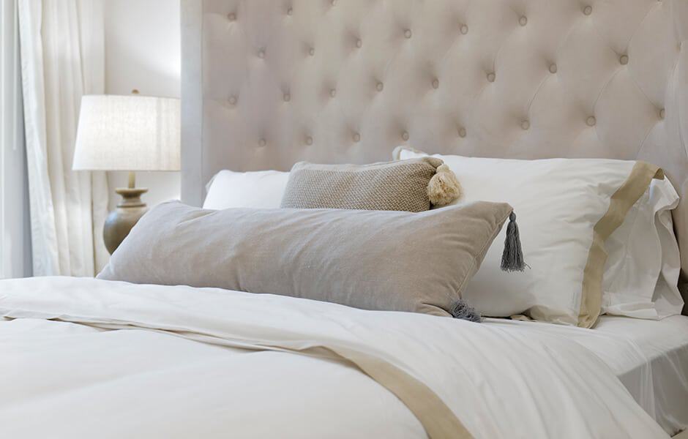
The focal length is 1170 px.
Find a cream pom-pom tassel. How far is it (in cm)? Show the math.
Pixel: (443, 186)
Endpoints: (440, 205), (446, 165)
Size in pixels = √((446 − 440)² + (205 − 165)²) = 40 px
Actual size ≈ 9.7 cm
Distance from the camera = focal length × actual size / size in pixels = 1170 × 9.7 / 40 = 283.7 cm
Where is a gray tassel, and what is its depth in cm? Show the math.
Pixel: (512, 248)
Endpoints: (512, 211), (513, 271)
Size in pixels = √((513 − 512)² + (271 − 211)²) = 60 px
Actual size ≈ 12.7 cm
Distance from the camera = focal length × actual size / size in pixels = 1170 × 12.7 / 60 = 247.7 cm
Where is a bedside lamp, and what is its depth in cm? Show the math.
Pixel: (127, 148)
Endpoints: (111, 252), (133, 94)
Size in pixels = √((133 − 111)² + (252 − 94)²) = 160 px
Actual size ≈ 52.4 cm
Distance from the camera = focal length × actual size / size in pixels = 1170 × 52.4 / 160 = 383.2 cm
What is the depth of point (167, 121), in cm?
389.7
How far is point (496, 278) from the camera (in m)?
2.613
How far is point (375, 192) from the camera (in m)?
2.819
